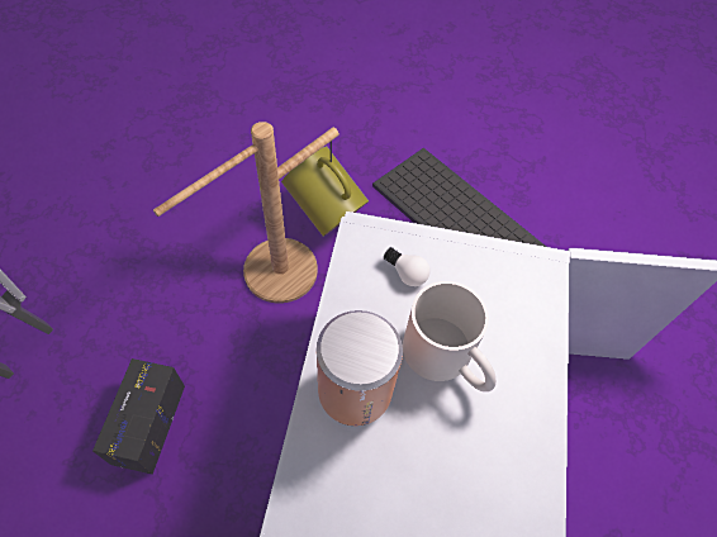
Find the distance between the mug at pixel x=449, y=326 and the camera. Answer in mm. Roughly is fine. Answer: 638mm
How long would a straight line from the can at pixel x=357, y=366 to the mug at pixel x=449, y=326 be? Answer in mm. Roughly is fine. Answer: 172mm
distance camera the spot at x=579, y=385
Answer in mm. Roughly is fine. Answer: 897mm
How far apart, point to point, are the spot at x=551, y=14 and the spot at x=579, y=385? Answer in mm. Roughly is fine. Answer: 881mm
